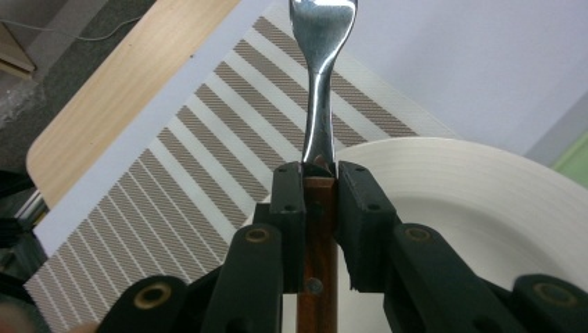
The fork at (319, 77) to the plate at (479, 208), how far? [cm] Just the number.
11.0
What's the z-distance of the plate at (479, 208) from the camera? [cm] Just the number.
14.9
What is the depth value of the mat at (172, 167)? [cm] Just the number.
22.8
Tell me the distance between point (298, 68) and the mat at (172, 167). [cm] Just the number.
11.9
